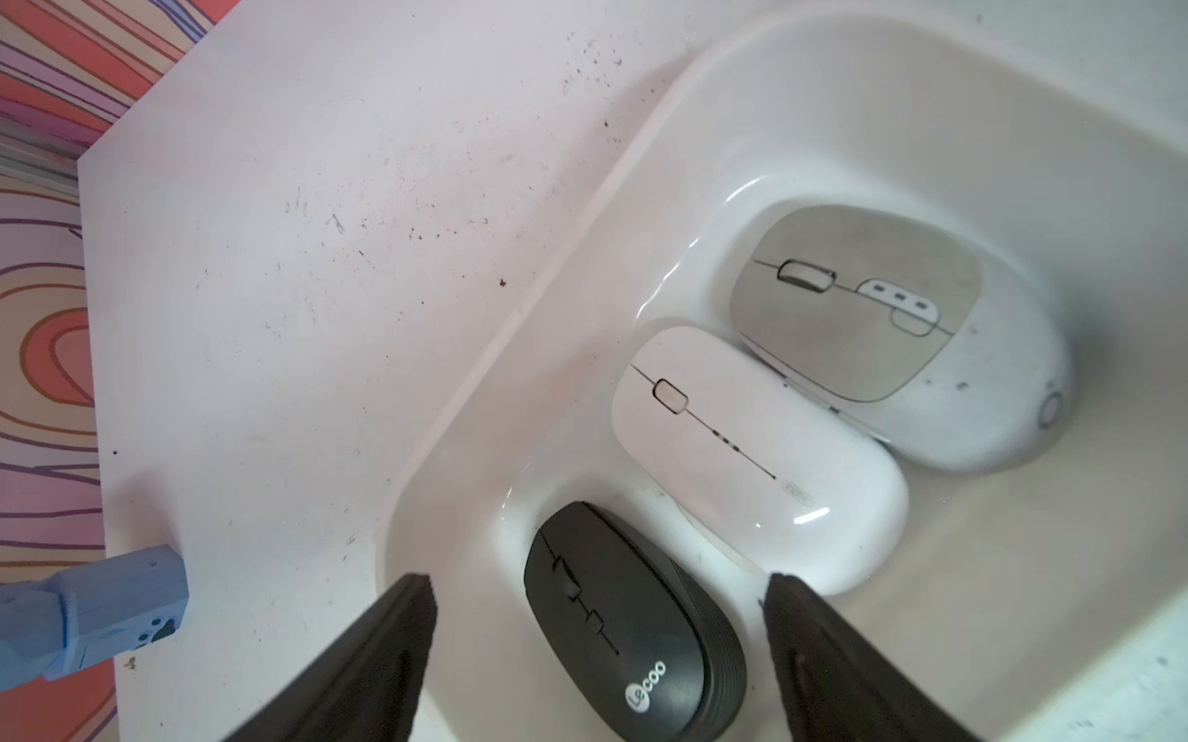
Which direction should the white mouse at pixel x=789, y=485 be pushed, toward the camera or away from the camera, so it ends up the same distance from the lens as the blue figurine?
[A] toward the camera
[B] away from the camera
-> B
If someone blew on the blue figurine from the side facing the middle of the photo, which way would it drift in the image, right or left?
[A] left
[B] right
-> A
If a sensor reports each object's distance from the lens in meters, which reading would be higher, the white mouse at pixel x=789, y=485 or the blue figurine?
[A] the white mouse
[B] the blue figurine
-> B
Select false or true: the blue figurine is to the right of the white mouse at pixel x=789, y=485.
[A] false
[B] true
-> A
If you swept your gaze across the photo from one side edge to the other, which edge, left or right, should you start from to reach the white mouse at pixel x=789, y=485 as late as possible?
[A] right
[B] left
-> B
